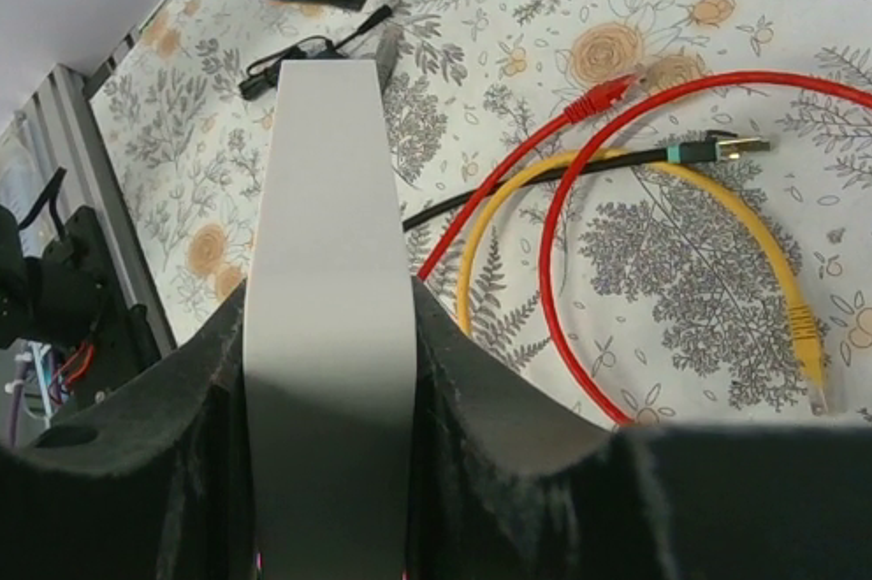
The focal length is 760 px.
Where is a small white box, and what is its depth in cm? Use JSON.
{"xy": [326, 224], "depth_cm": 11.7}
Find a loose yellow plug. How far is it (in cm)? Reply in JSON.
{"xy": [809, 338], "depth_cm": 29.6}
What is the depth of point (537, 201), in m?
0.402
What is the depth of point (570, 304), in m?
0.374
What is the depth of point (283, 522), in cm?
10.2
